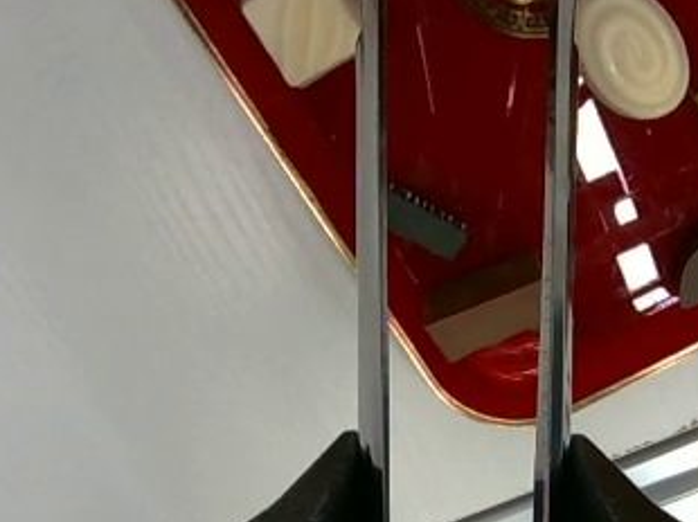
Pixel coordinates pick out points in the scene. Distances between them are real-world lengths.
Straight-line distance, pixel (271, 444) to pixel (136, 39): 12.7 centimeters.
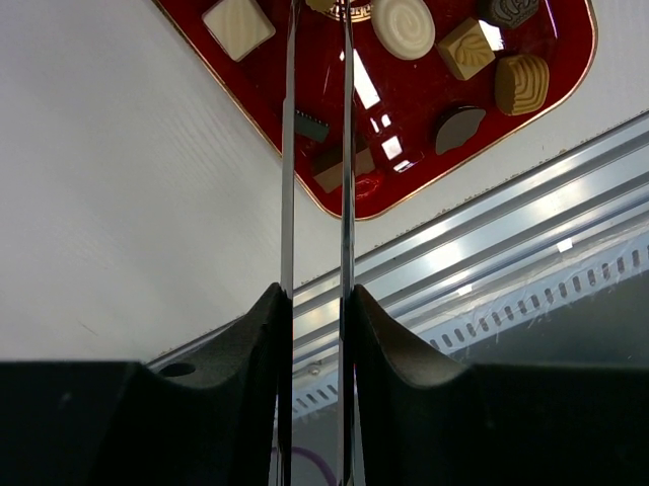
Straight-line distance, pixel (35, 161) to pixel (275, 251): 15.2 centimeters.
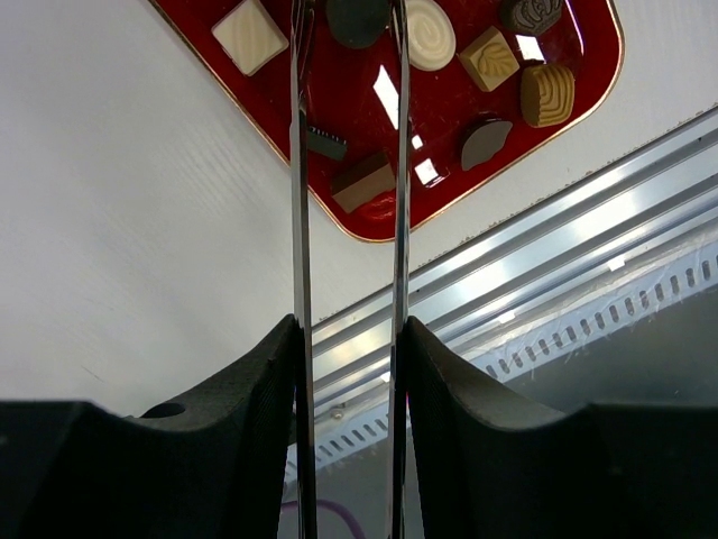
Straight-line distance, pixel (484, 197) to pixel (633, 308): 15.4 centimeters.
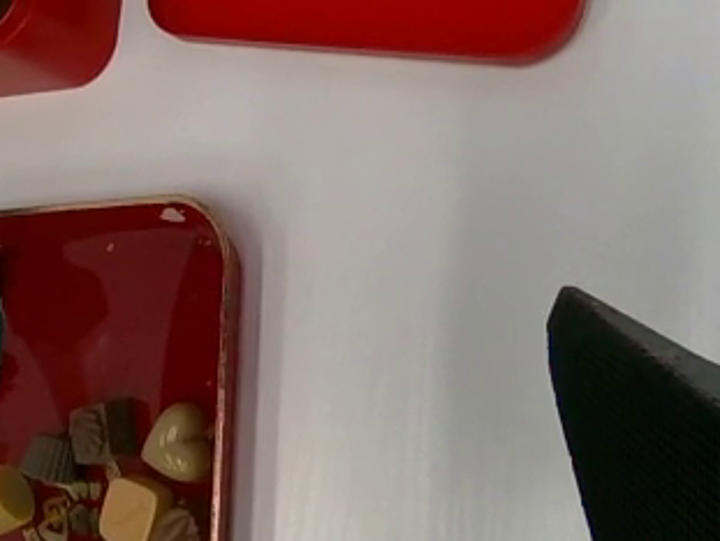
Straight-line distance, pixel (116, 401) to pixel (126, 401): 0.4 centimeters.
